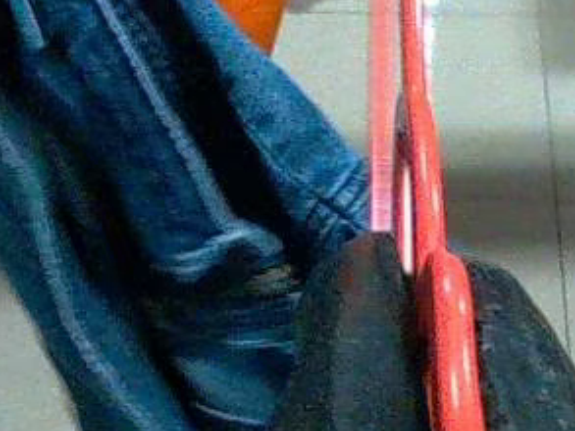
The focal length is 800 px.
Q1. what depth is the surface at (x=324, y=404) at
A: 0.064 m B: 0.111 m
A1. A

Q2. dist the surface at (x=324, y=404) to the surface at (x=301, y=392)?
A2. 0.003 m

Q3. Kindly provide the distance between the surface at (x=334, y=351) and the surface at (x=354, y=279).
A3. 0.014 m

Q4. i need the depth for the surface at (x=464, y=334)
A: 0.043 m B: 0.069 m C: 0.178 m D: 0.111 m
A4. B

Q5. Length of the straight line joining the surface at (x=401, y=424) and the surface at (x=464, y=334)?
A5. 0.011 m

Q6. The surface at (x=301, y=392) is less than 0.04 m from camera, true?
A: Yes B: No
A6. B

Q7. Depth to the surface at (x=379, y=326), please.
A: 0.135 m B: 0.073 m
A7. B

